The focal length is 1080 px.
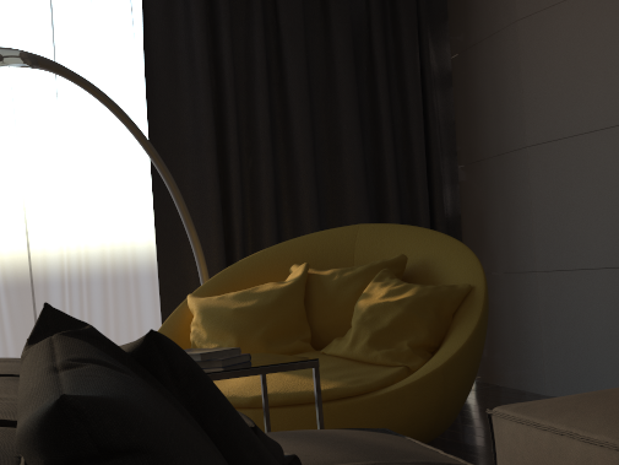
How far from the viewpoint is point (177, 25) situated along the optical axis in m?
6.16

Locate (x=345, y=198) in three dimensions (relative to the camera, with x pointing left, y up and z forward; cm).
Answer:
(-22, 21, 656)

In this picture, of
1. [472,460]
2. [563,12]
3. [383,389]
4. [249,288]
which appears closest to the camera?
[383,389]

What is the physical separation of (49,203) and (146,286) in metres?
0.70

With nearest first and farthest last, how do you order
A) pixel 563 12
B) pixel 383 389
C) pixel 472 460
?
pixel 383 389 → pixel 472 460 → pixel 563 12

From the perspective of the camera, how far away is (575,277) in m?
5.58

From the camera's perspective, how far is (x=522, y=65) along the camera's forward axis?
593 centimetres

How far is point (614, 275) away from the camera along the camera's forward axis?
208 inches

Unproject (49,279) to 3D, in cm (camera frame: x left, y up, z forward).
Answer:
(139, -26, 607)

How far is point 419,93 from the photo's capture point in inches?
266

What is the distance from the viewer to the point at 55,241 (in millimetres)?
6053

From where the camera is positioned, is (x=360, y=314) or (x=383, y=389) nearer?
(x=383, y=389)

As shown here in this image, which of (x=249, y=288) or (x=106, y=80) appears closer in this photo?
(x=249, y=288)

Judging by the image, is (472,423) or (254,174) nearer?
(472,423)

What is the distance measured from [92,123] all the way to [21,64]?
5.26ft

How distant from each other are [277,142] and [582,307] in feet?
6.79

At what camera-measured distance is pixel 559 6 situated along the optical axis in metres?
5.59

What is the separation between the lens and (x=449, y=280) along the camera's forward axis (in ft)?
14.8

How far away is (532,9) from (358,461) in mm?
4178

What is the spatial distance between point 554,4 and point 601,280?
1.47m

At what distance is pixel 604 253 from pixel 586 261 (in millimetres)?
162

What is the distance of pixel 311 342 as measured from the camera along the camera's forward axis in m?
4.62

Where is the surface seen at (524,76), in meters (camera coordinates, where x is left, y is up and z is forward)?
(-1.19, 0.86, 5.93)
